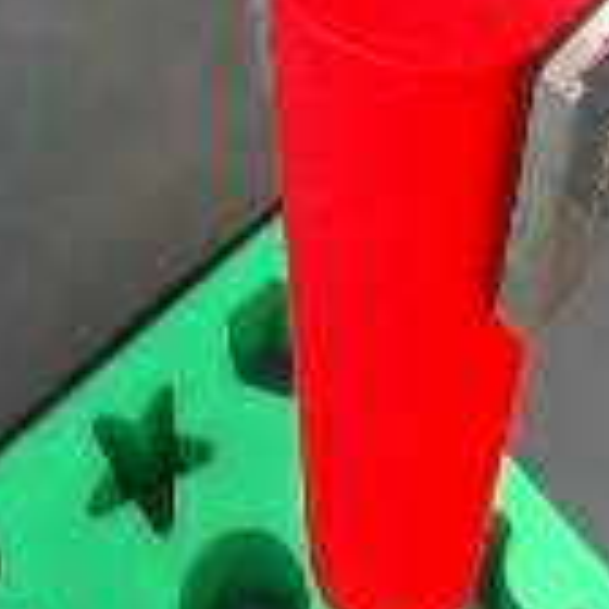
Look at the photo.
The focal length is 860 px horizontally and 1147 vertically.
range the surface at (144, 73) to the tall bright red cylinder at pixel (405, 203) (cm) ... 37.4
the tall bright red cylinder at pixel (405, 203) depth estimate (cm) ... 12.7
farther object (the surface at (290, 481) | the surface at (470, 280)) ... surface at (290, 481)
